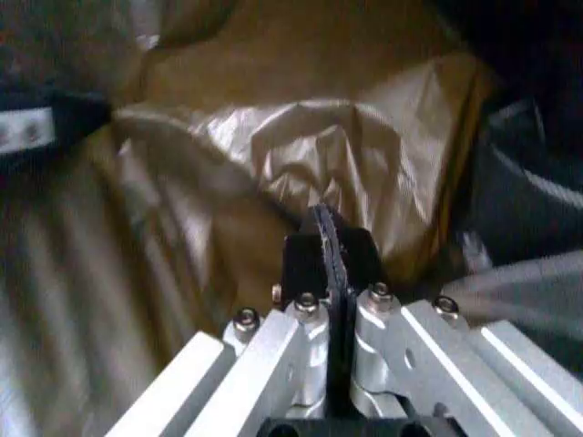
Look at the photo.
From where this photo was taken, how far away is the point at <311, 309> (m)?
Roughly 0.090 m
